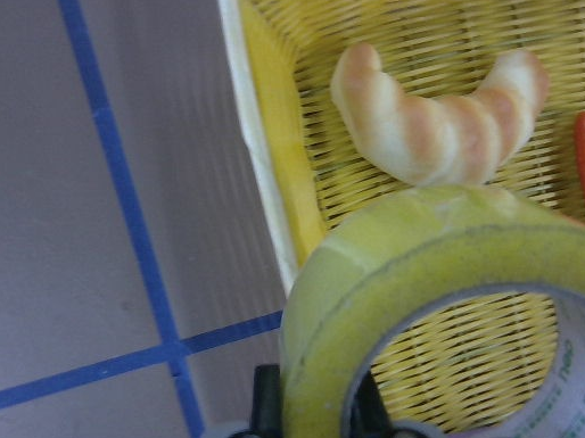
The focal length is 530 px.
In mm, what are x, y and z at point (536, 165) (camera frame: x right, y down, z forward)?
(145, -32, 319)

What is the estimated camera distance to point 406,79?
0.297 m

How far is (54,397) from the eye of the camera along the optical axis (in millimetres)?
285

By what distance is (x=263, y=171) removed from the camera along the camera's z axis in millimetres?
226

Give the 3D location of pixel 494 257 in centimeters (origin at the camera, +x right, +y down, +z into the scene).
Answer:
(4.7, 0.9, 12.6)

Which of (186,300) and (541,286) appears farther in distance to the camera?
(186,300)

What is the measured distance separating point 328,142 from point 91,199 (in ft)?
0.430

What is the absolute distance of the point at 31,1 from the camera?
0.256 m

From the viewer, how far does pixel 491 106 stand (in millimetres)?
274

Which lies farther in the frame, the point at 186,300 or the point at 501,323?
the point at 501,323

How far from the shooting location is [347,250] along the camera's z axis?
14.2cm

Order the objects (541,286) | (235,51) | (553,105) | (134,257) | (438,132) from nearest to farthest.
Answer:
(541,286)
(235,51)
(438,132)
(134,257)
(553,105)

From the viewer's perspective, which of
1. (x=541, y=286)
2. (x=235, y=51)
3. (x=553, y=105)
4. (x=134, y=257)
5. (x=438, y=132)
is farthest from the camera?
(x=553, y=105)

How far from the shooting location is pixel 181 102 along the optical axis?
0.911 feet

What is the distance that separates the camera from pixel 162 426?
0.299 meters

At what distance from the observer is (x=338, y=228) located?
0.525ft

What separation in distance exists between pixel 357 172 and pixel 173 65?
0.379 ft

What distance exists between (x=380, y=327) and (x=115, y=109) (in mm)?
200

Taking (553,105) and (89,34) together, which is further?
(553,105)

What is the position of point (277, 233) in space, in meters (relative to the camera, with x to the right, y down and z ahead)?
(-0.007, 0.006, 0.230)

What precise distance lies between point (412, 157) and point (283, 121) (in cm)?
6.7

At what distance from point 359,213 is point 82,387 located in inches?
8.18

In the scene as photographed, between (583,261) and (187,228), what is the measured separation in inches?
8.01
